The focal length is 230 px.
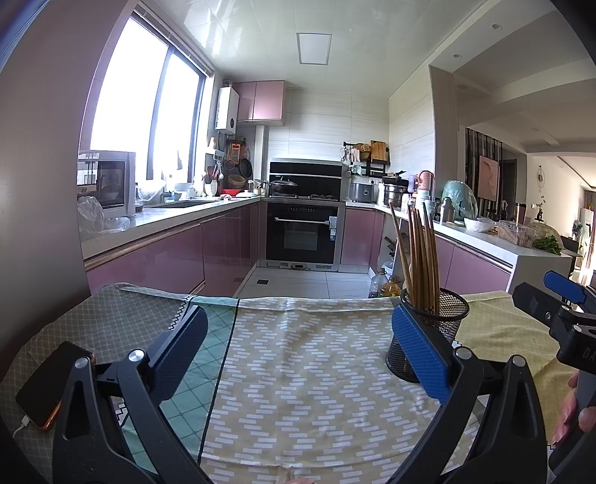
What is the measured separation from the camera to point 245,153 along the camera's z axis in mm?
2708

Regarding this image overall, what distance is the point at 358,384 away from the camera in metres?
0.217

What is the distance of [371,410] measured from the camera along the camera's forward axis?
0.582 feet

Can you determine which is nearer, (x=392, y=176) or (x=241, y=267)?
(x=241, y=267)

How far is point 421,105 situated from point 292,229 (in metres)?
1.845

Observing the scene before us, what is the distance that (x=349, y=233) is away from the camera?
7.897 ft

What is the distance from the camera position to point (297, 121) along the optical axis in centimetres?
265.3

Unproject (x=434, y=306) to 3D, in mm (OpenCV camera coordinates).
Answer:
(165, 80, 238)

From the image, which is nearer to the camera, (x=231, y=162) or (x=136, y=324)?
(x=136, y=324)

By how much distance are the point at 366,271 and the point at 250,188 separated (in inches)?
65.87

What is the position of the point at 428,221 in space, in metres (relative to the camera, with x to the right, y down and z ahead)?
(0.183, -0.027, 0.288)

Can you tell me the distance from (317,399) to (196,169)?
7.839ft

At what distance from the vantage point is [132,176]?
0.657 m

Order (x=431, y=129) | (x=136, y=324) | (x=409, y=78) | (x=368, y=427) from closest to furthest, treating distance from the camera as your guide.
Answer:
(x=368, y=427) → (x=136, y=324) → (x=431, y=129) → (x=409, y=78)

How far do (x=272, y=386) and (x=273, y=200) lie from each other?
7.352 feet

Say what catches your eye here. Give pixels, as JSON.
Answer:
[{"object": "dark phone", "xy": [52, 383]}, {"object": "holder", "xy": [438, 327]}]

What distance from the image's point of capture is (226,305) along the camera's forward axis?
0.347m

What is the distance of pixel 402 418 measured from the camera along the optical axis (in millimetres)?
161
